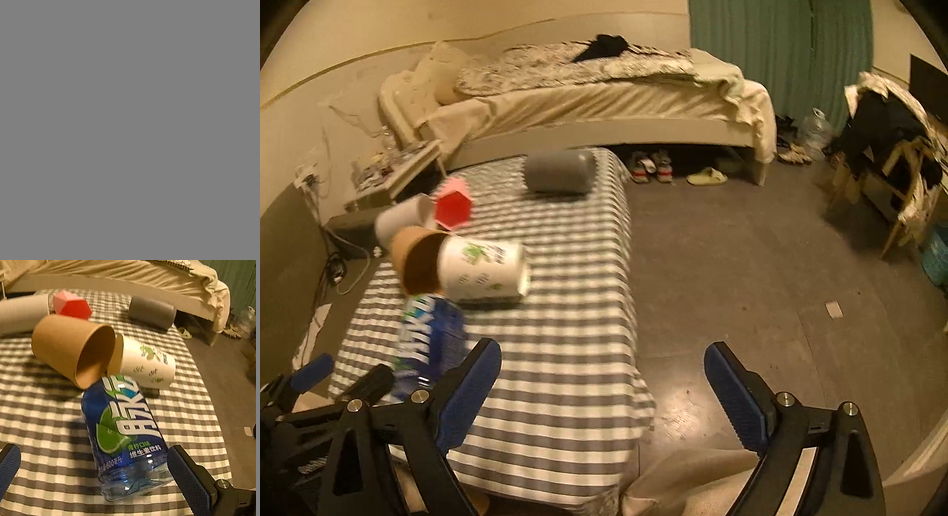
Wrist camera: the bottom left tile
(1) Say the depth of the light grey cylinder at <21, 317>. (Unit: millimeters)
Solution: 251
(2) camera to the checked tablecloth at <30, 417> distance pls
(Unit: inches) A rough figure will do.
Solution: 7
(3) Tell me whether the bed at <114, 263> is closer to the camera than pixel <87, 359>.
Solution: nope
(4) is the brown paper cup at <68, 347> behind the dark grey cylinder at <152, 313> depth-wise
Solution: nope
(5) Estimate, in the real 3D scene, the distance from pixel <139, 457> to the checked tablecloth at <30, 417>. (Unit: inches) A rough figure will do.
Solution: 5
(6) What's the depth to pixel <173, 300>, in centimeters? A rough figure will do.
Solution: 122
